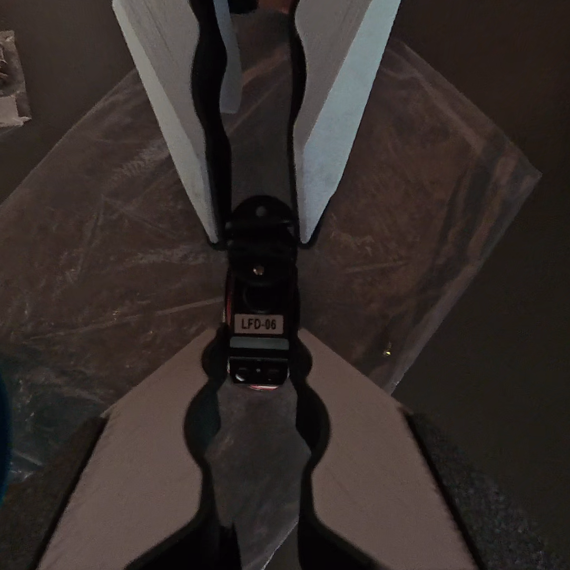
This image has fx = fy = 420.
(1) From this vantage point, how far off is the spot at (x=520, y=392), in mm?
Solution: approx. 167 mm
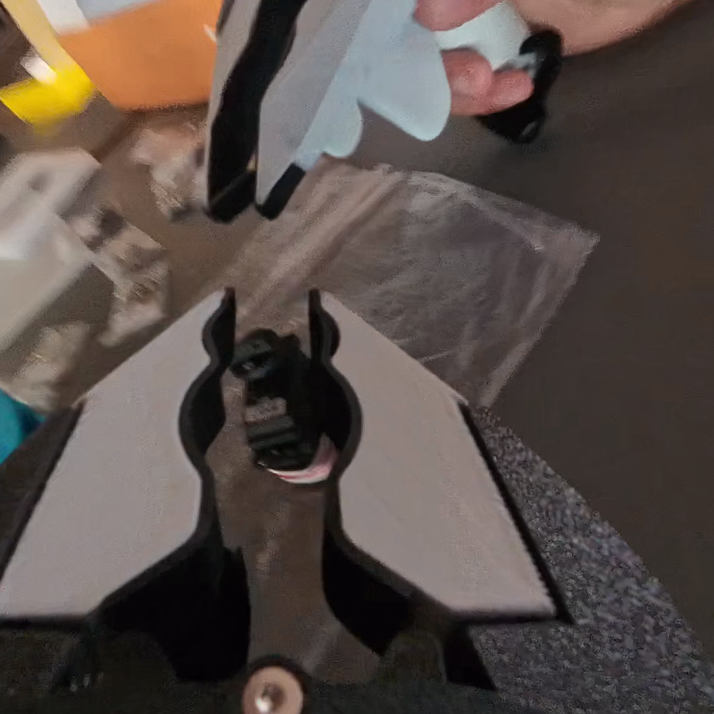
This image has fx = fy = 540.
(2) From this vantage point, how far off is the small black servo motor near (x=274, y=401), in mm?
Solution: approx. 191 mm
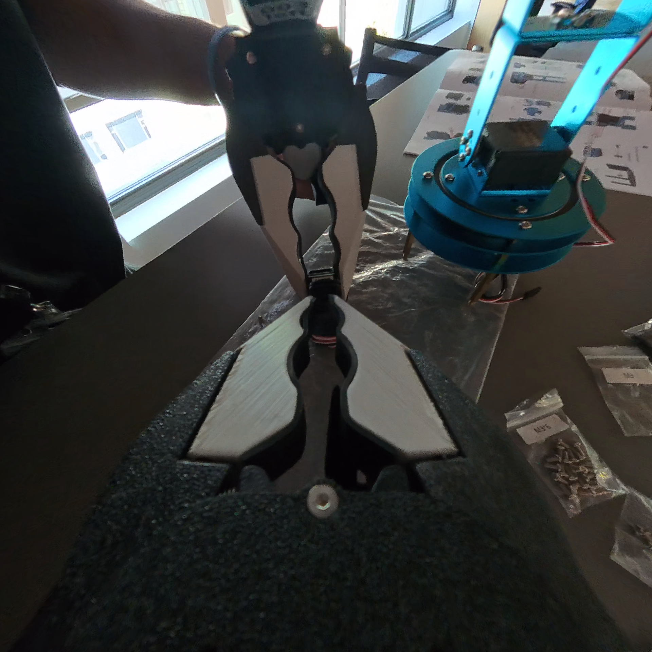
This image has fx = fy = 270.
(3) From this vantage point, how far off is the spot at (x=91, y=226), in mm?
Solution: approx. 247 mm
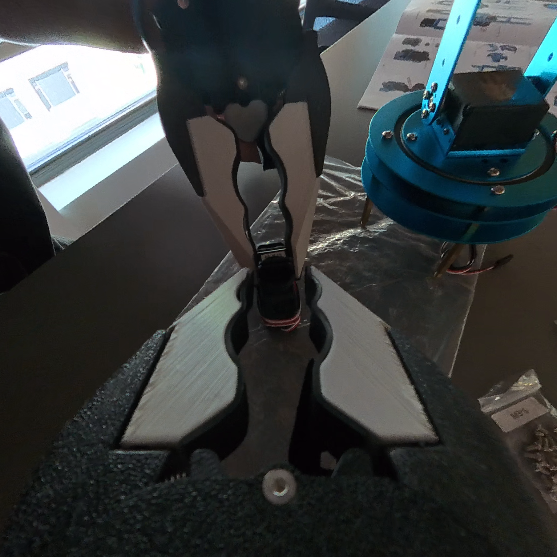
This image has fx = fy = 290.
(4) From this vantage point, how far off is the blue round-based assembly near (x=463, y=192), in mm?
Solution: approx. 156 mm
